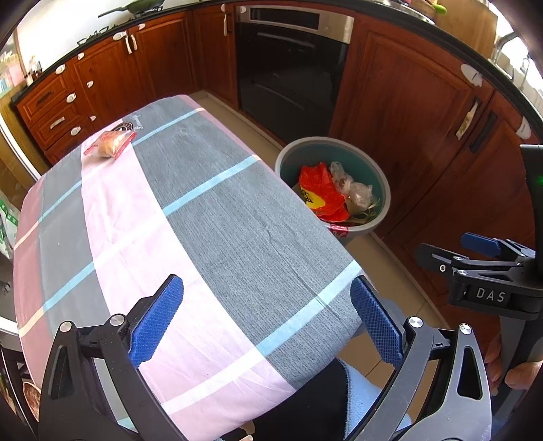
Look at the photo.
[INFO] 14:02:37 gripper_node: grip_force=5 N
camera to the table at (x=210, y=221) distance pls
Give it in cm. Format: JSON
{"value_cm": 25.6}

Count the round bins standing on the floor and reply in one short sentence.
There is one round bin on the floor.

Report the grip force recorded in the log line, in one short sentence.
The recorded grip force is 5 N.

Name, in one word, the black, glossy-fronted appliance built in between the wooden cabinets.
Oven

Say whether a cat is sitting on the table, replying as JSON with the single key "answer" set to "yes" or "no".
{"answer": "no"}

